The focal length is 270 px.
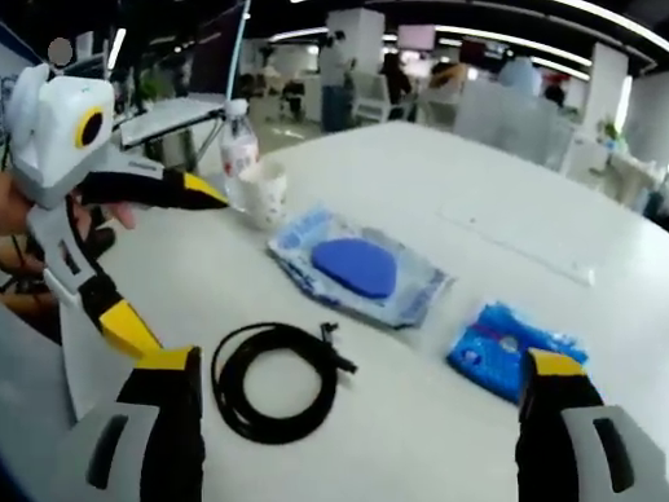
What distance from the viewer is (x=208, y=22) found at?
1.659ft

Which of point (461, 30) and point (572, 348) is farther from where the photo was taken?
point (461, 30)

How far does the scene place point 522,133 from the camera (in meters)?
0.87

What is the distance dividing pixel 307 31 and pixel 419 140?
5423 mm

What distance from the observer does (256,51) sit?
4.28 meters

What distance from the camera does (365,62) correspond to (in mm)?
3967

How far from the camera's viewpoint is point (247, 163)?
38.6cm

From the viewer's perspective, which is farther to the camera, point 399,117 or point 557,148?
point 399,117

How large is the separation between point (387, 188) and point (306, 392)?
39.7 centimetres

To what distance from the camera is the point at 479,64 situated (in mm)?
2276

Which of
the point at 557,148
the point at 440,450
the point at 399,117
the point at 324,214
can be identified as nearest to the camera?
the point at 440,450

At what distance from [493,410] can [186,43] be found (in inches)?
228.36

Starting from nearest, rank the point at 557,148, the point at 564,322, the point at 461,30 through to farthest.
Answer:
1. the point at 564,322
2. the point at 557,148
3. the point at 461,30

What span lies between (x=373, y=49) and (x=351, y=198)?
5.13m

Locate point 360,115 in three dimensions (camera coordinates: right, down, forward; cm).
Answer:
(27.3, -151.2, 280.0)

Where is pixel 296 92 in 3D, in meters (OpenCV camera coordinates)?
(-0.649, -2.528, 3.859)

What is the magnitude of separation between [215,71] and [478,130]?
1.04m

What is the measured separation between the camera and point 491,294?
289 mm

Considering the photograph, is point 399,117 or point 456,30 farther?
point 456,30

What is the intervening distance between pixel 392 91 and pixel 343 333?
2949mm

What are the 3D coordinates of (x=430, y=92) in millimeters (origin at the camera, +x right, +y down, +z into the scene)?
(781, -1316, 1905)

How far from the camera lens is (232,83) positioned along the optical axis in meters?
0.47

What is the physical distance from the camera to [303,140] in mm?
3162
